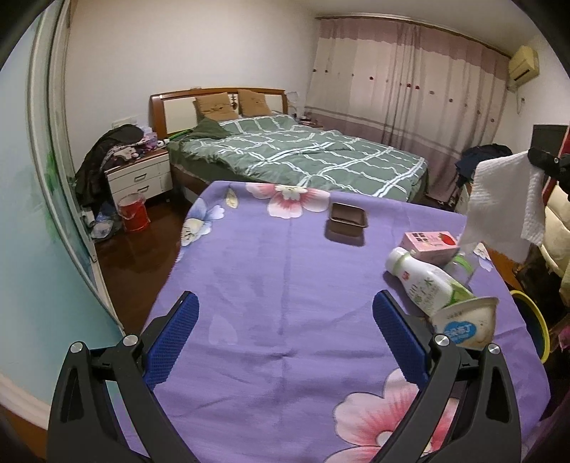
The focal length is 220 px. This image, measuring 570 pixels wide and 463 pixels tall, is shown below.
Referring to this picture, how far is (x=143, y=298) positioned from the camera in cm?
103.5

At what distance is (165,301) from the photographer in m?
0.228

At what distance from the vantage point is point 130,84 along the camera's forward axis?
129.1 cm

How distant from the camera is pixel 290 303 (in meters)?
0.248

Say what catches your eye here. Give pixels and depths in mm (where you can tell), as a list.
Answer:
- purple flowered cloth (271,285): 268 mm
- pink carton (431,244): 300 mm
- white cup (467,321)
- red bucket (134,214): 1389 mm
- green checked cover (303,153): 1353 mm
- nightstand (139,178): 1498 mm

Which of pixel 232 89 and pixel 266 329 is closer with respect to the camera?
pixel 266 329

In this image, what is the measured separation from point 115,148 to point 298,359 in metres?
1.879

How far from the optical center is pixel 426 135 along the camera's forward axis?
2.254 m

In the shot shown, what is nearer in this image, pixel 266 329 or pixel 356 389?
pixel 356 389

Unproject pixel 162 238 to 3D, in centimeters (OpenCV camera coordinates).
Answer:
(-89.1, 3.1, 145.3)

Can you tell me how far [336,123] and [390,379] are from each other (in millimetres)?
3482

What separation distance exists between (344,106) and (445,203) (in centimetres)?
203.6

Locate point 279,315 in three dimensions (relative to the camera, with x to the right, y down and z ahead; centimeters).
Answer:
(-0.3, 9.0, 23.2)

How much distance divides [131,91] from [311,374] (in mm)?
2356

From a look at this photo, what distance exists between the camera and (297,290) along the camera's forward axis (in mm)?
264

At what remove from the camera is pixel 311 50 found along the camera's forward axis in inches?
101.68

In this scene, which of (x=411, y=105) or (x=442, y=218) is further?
(x=411, y=105)

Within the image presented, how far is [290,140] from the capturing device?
5.452 ft
